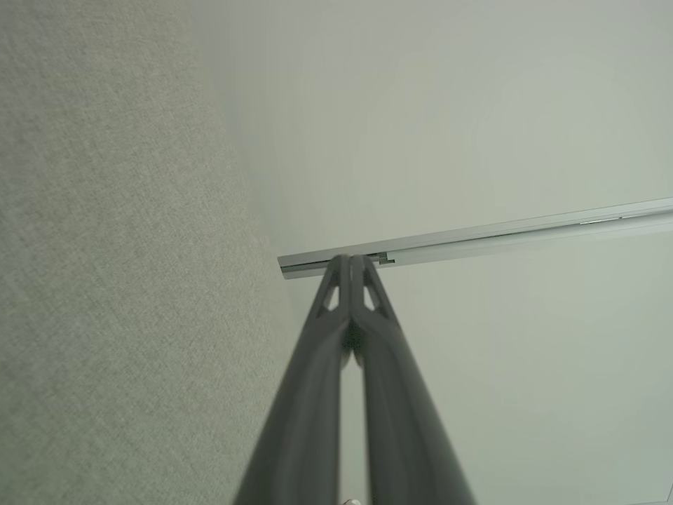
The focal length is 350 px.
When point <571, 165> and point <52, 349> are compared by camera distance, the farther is point <571, 165>.
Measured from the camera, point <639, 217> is 64 cm away.
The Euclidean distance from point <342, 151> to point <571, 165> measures 44 cm.
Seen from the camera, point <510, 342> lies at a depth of 80 cm.
